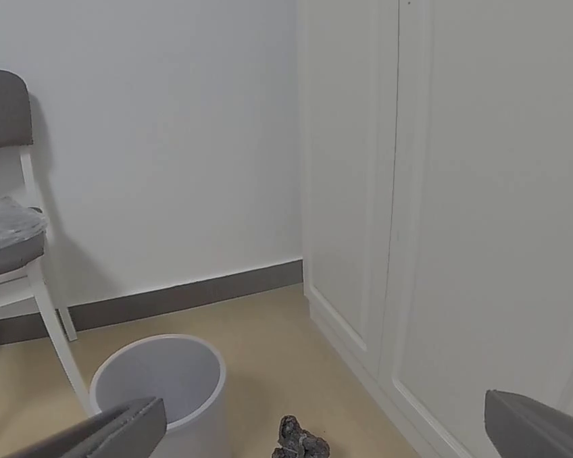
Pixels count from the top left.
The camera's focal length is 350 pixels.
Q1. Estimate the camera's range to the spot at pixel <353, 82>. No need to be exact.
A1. 58 centimetres

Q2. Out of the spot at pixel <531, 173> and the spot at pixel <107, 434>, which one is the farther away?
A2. the spot at pixel <531, 173>

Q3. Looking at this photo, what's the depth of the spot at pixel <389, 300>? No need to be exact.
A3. 59 centimetres

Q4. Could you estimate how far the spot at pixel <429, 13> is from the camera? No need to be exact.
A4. 38 centimetres

